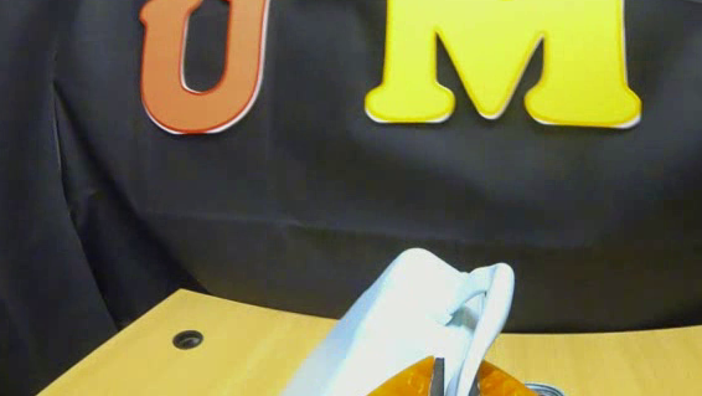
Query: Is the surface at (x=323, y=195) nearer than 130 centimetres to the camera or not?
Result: yep
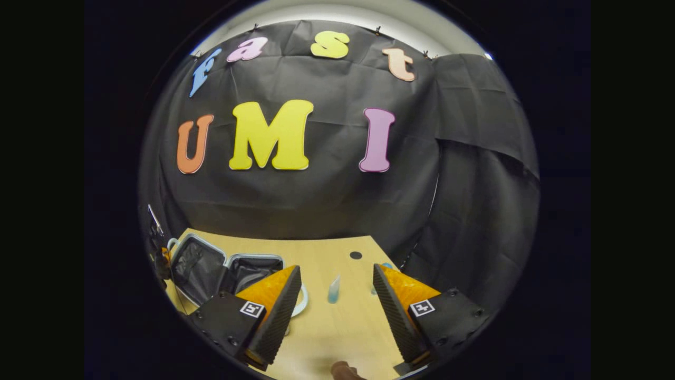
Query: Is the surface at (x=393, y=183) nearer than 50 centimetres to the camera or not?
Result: nope
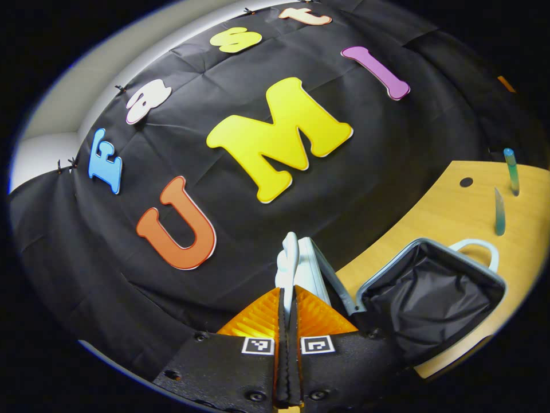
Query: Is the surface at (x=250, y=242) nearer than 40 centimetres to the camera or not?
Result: nope
